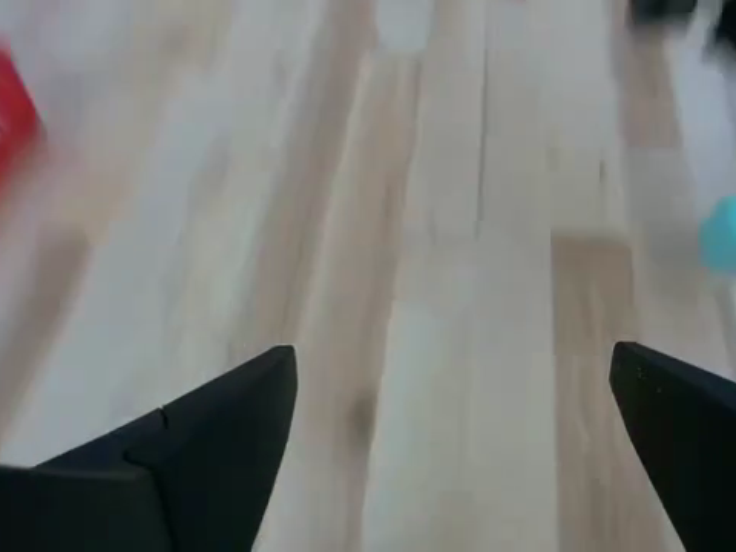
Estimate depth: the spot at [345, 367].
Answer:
Looks like 10.1 in.
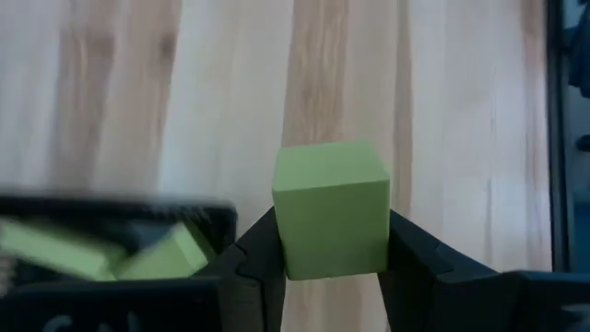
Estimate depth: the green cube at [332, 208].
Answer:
Looks like 3.2 in.
